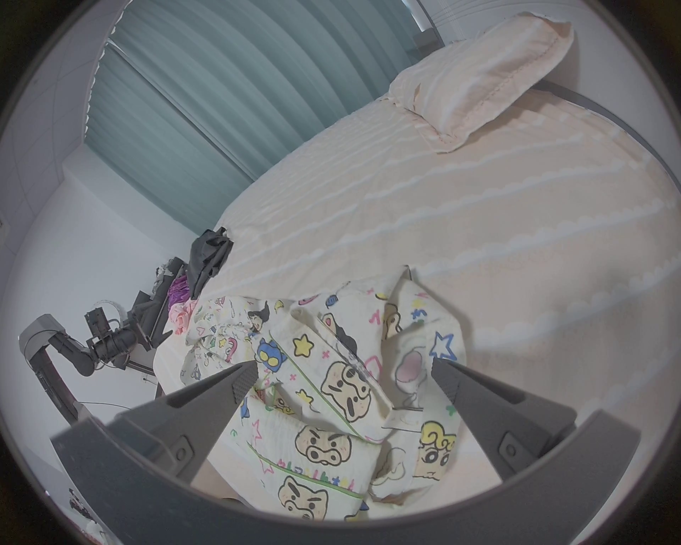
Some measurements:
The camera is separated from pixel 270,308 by 262 millimetres.
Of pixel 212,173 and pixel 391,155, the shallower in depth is pixel 391,155.
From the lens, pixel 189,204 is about 1796 millimetres away.
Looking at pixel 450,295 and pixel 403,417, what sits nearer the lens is pixel 403,417.
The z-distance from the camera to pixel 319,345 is 170 millimetres.
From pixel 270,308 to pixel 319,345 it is 125 millimetres.
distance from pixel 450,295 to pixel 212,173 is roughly 2178 millimetres
